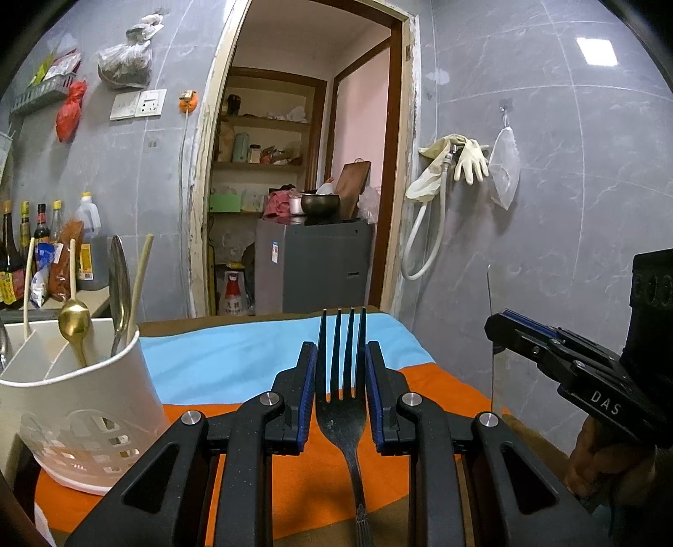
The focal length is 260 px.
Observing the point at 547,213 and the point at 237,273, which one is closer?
the point at 547,213

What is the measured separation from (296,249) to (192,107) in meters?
0.754

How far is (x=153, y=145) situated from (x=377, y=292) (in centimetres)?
97.8

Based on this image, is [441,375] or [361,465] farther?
[441,375]

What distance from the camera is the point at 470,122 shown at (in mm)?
710

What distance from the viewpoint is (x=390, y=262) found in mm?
994

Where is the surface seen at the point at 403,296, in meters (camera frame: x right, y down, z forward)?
(0.266, 0.048, 1.024)

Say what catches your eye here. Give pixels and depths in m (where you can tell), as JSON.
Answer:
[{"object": "dark fork", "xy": [342, 404], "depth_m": 0.109}, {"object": "gold spoon", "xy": [75, 324]}, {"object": "white utensil holder", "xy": [80, 404]}]

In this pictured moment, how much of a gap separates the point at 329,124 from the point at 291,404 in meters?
2.135

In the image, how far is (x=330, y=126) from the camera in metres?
1.750

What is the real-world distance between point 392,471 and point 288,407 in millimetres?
166

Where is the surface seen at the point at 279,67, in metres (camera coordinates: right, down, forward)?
(-0.474, -1.753, 1.503)

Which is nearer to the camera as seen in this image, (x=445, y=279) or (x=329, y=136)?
(x=445, y=279)

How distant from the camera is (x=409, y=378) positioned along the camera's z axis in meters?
0.322

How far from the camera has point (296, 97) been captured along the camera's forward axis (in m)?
1.780

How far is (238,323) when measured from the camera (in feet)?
1.199

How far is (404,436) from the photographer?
0.065 meters

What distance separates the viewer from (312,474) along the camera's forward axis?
16.7 cm
